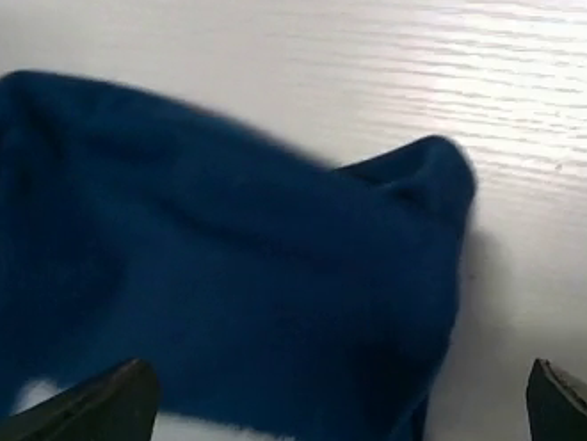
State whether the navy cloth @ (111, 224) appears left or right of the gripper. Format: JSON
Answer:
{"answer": "left"}
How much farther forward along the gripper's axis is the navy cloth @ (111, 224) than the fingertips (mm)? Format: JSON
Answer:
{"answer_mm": 88}
